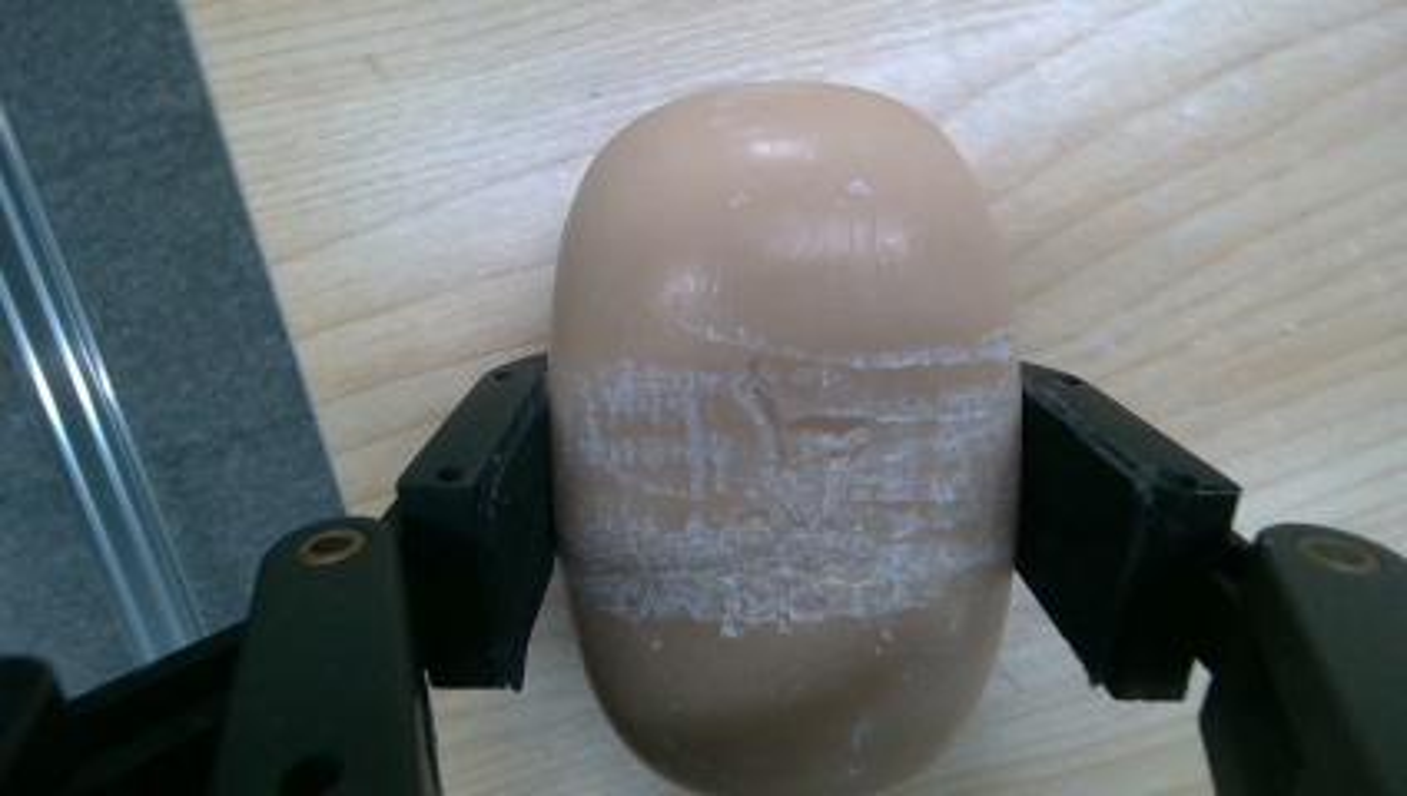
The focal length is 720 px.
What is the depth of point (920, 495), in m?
0.070
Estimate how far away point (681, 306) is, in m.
0.068
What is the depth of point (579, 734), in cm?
11.6
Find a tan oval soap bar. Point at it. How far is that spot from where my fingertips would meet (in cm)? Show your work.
Where the fingertips would meet: at (768, 411), depth ~ 11.2 cm
Tan oval soap bar: at (784, 383), depth ~ 6.7 cm
Forward = object depth - fingertip depth = 6.7 - 11.2 = -4.5 cm
Right of the fingertips ~ -0.2 cm
Down from the fingertips ~ -0.3 cm
Distance = sqrt(forward**2 + right**2 + down**2) = sqrt((-4.5)**2 + (-0.2)**2 + (-0.3)**2) = 4.5 cm
